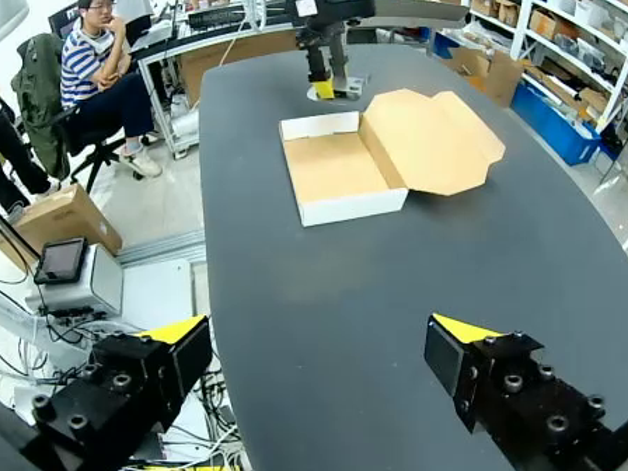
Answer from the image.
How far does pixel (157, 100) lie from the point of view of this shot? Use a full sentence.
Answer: Measured from the camera, pixel (157, 100) is 129.6 cm away.
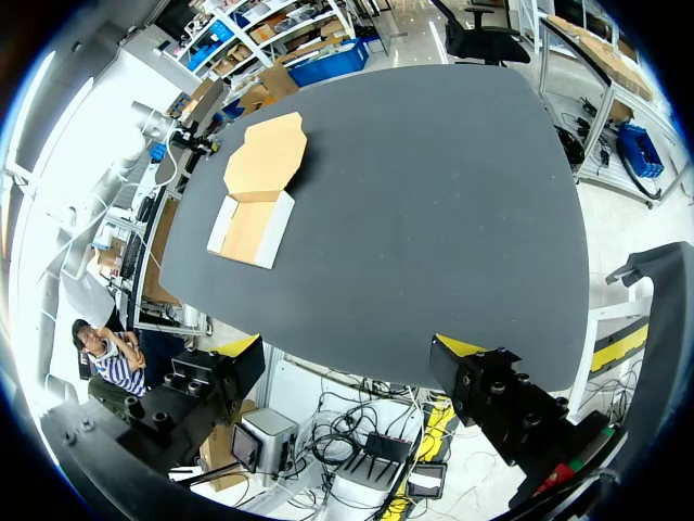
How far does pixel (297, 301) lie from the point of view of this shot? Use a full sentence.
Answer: Measured from the camera, pixel (297, 301) is 36.4 cm away.
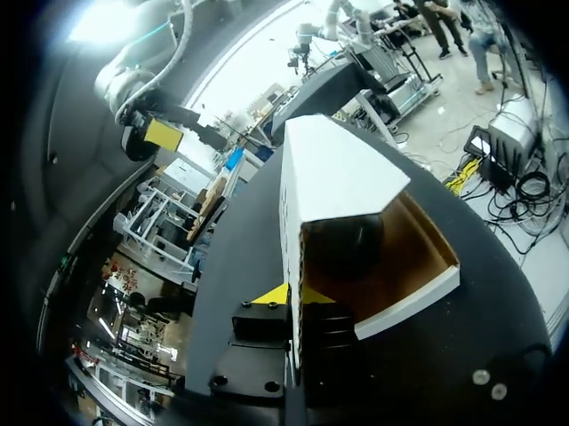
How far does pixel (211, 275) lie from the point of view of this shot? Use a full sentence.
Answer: Measured from the camera, pixel (211, 275) is 55.0 cm away.
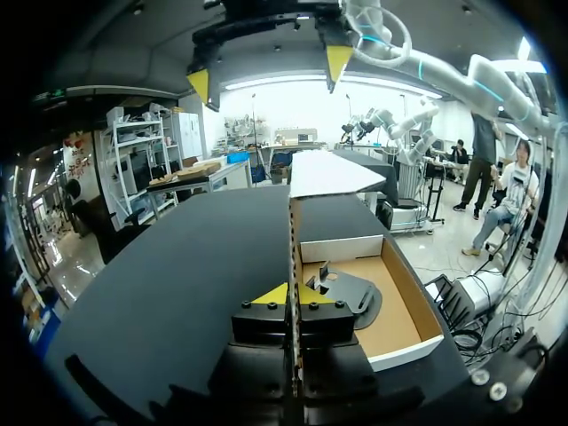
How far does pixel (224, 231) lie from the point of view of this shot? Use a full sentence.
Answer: Measured from the camera, pixel (224, 231) is 44.1 cm away.
